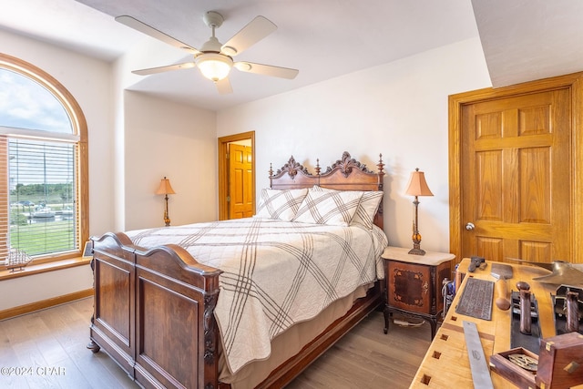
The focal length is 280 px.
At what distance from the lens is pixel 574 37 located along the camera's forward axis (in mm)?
1599

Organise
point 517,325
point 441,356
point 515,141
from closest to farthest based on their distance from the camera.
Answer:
point 441,356 < point 517,325 < point 515,141

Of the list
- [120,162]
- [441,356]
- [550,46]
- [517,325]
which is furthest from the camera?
[120,162]

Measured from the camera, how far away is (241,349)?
1.38m

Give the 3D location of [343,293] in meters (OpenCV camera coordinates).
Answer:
(0.42, 0.80, 2.23)

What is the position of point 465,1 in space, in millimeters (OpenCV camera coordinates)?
(1278, -1415, 2033)

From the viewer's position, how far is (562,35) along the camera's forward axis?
5.19ft

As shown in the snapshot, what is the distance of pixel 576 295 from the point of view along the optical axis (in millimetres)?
939

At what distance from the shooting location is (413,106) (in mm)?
2889

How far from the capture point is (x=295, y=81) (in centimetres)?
356

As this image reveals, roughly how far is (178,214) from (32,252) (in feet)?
5.68

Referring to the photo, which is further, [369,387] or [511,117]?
[511,117]

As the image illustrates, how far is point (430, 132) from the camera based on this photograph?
9.16 feet

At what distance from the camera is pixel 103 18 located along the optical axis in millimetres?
2812

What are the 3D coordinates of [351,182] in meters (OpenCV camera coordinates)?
(0.70, -0.14, 3.24)

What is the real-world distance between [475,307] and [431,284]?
4.08 ft

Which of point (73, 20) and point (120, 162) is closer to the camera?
point (73, 20)

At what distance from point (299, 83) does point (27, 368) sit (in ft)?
12.4

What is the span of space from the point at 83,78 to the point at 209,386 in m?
4.06

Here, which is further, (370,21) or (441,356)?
(370,21)

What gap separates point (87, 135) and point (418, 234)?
13.8 feet

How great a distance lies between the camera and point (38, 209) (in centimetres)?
336

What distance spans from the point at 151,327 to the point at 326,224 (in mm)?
1713
